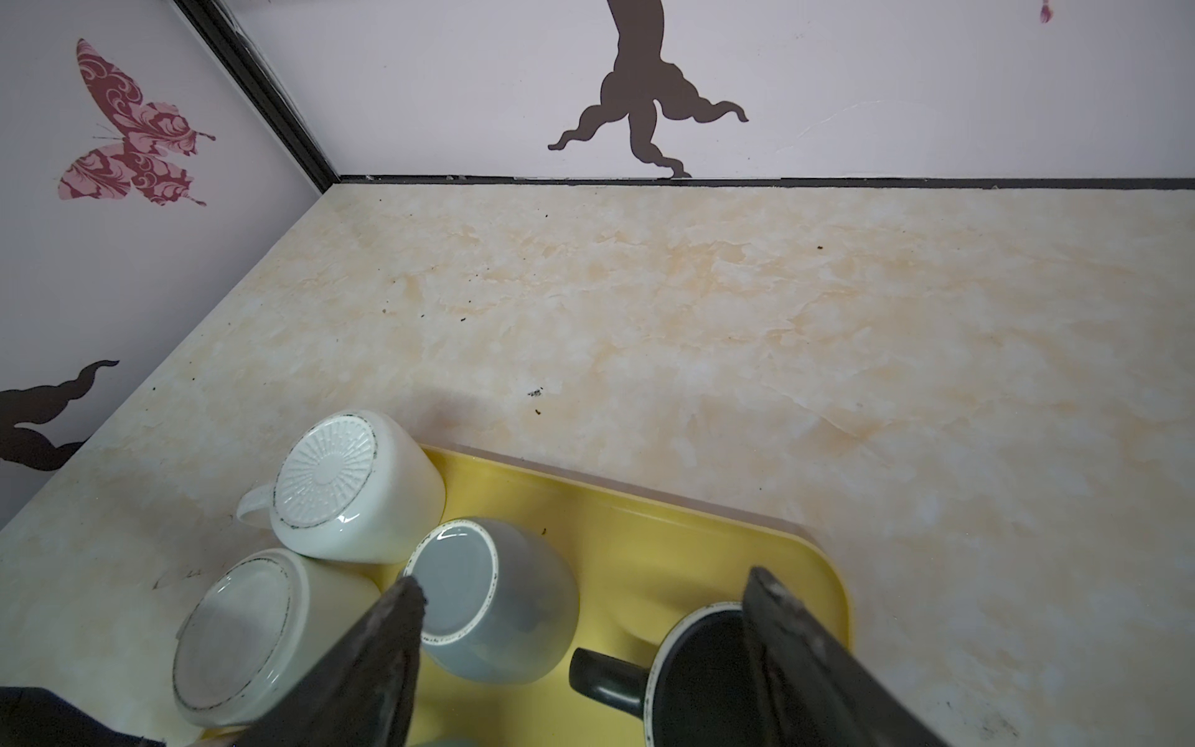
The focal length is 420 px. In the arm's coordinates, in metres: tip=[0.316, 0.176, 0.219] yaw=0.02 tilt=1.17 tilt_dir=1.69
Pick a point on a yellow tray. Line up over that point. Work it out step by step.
Yellow tray: pixel (646, 518)
Where the gripper would land: (643, 660)
Offset right in the image ≈ -0.001 m
Offset up in the image ≈ 0.088 m
Image right, in the arm's axes = (cos(yaw), sin(yaw)) = (cos(0.02), sin(0.02)) = (1.000, 0.020)
Image up, in the arm's axes = (-sin(yaw), cos(yaw)) = (-0.020, 1.000)
Move = offset right × image right + offset up × image up = -0.001 × (1.000, 0.020) + 0.088 × (-0.020, 1.000) = (-0.003, 0.088) m
Target = tip + move = (0.316, 0.176) + (-0.003, 0.088) = (0.313, 0.264) m
Length of the move = √((-0.003)² + 0.088²) = 0.088 m
Lined up before moving (within 0.02 m)? 0.088 ≥ 0.02, so no
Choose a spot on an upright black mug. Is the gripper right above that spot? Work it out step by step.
Upright black mug: pixel (699, 680)
Where the gripper would land: (643, 660)
Offset right in the image ≈ 0.022 m
Offset up in the image ≈ -0.006 m
Image right, in the arm's axes = (cos(yaw), sin(yaw)) = (cos(0.02), sin(0.02)) = (1.000, 0.020)
Image up, in the arm's axes = (-sin(yaw), cos(yaw)) = (-0.020, 1.000)
Move = offset right × image right + offset up × image up = 0.022 × (1.000, 0.020) + (-0.006) × (-0.020, 1.000) = (0.022, -0.006) m
Target = tip + move = (0.316, 0.176) + (0.022, -0.006) = (0.338, 0.170) m
Length of the move = √(0.022² + (-0.006)²) = 0.023 m
Lined up (within 0.02 m)? 0.023 ≥ 0.02, so no
